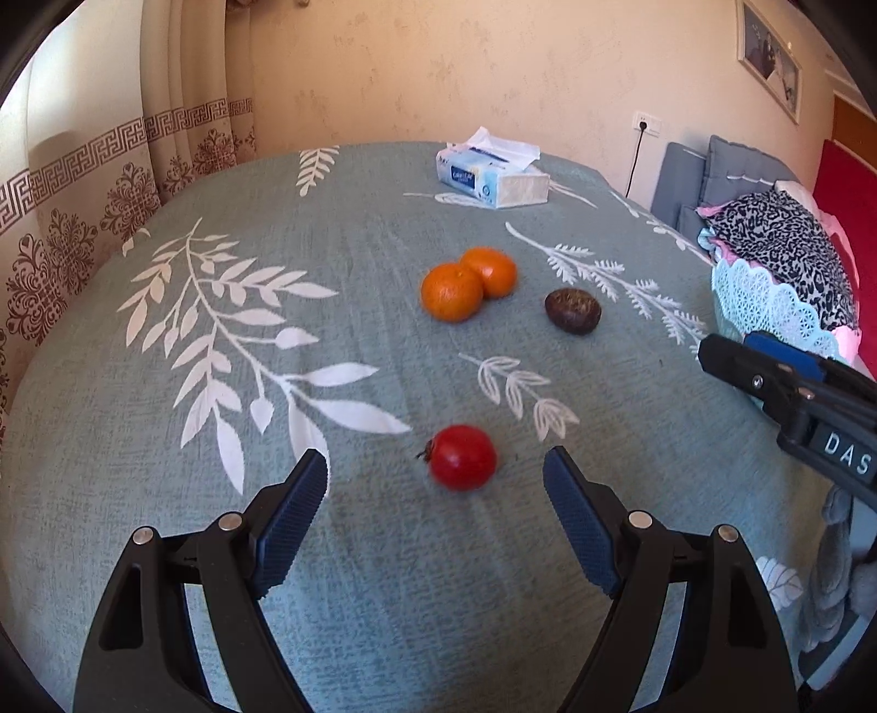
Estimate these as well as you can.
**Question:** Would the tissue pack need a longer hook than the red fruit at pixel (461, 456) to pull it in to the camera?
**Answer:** Yes.

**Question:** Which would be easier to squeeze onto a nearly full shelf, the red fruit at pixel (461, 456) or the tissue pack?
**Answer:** The red fruit.

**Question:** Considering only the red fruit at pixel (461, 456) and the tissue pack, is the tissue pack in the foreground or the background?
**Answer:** The background.

